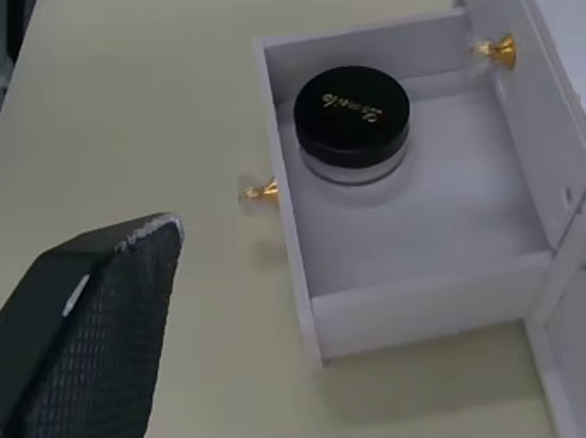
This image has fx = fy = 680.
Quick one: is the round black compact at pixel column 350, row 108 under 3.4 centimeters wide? No.
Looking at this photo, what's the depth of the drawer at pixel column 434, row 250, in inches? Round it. Around 11 inches.
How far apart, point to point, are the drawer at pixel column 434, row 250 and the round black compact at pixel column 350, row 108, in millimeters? Around 72 millimeters.
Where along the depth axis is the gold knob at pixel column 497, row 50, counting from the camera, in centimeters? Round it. Around 26 centimeters.
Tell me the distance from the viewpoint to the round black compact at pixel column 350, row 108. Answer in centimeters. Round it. Around 29 centimeters.
